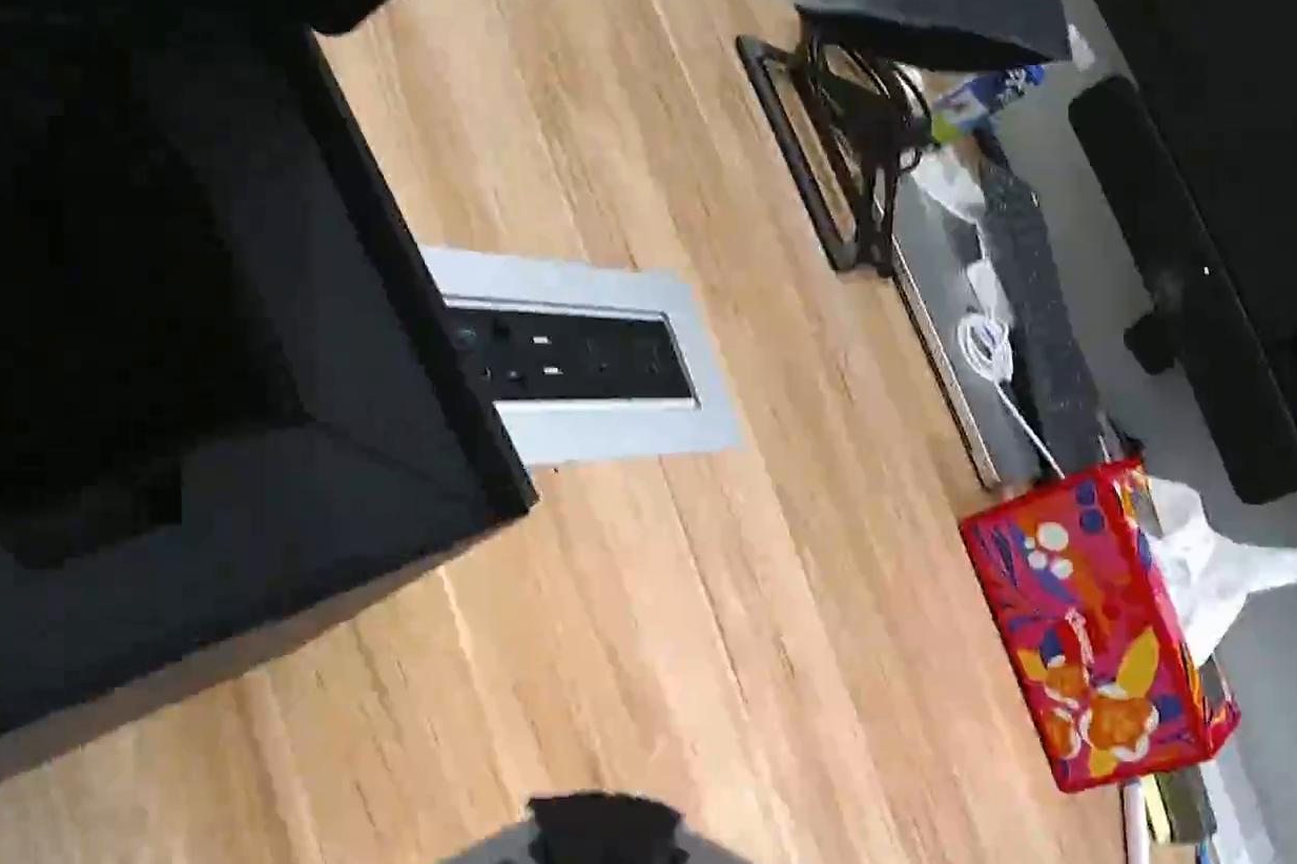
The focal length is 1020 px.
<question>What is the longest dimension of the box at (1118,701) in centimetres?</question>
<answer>22.3</answer>
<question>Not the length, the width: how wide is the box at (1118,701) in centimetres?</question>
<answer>12.3</answer>
